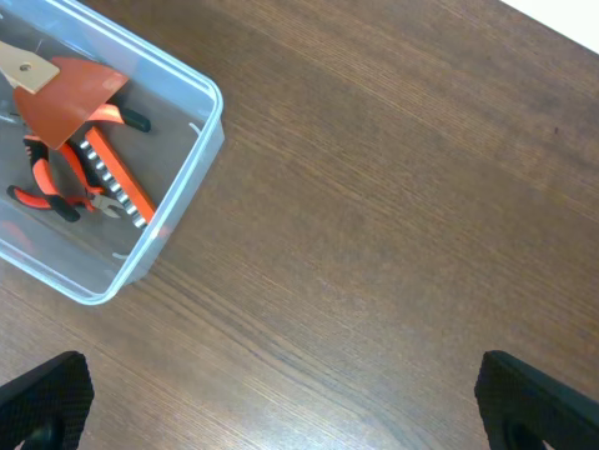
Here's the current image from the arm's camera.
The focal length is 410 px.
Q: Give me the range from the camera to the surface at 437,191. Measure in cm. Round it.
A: approx. 40 centimeters
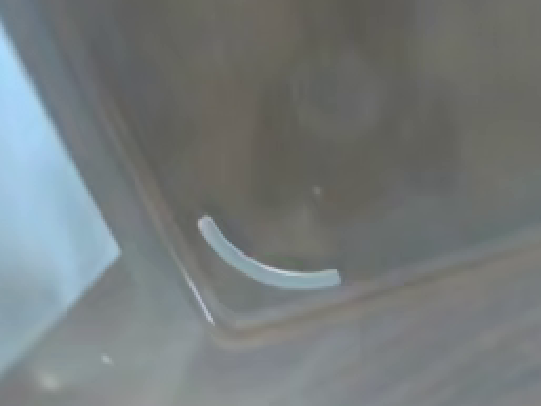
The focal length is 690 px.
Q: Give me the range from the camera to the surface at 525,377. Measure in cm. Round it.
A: approx. 18 centimeters
